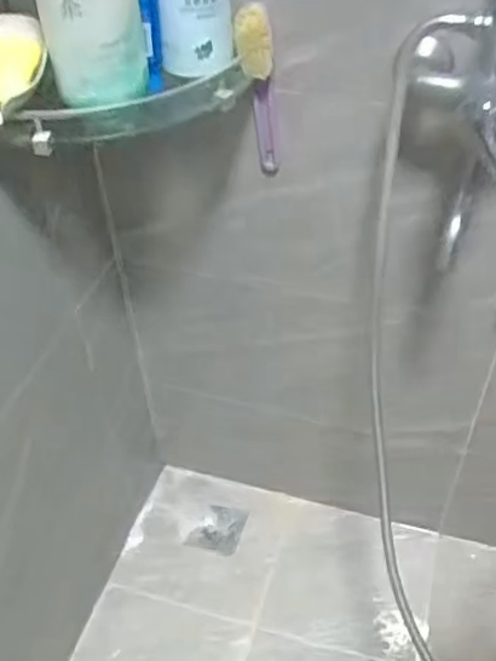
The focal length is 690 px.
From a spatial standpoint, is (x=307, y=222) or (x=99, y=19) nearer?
(x=99, y=19)

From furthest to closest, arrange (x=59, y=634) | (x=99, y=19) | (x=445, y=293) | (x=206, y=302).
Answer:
1. (x=59, y=634)
2. (x=206, y=302)
3. (x=445, y=293)
4. (x=99, y=19)

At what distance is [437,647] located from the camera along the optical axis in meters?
1.302

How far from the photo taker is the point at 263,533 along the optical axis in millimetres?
1439

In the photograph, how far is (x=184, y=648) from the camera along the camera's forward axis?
1.300m

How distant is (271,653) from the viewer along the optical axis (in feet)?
4.092

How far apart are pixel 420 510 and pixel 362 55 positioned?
36.30 inches

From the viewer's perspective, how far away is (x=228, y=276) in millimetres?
1102

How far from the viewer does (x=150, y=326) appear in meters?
1.212

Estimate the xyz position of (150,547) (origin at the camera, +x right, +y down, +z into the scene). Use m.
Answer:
(-0.201, 0.452, 1.427)

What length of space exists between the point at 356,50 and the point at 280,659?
1.025m

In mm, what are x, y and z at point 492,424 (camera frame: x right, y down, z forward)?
(417, 160, 1156)

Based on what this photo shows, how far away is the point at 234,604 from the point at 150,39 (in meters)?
1.050

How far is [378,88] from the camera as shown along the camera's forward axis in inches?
32.08

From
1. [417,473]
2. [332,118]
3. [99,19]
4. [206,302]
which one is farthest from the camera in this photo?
[417,473]

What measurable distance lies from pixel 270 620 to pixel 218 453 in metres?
0.344

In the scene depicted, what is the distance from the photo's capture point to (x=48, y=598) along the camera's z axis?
1.487m

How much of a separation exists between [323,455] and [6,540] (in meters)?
0.669

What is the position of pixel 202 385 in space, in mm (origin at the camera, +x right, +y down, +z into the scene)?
(-84, 105, 1301)

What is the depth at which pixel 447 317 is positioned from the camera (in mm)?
1004

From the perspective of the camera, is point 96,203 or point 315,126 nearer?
point 315,126

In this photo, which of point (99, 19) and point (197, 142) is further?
point (197, 142)

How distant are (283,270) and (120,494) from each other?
697 millimetres
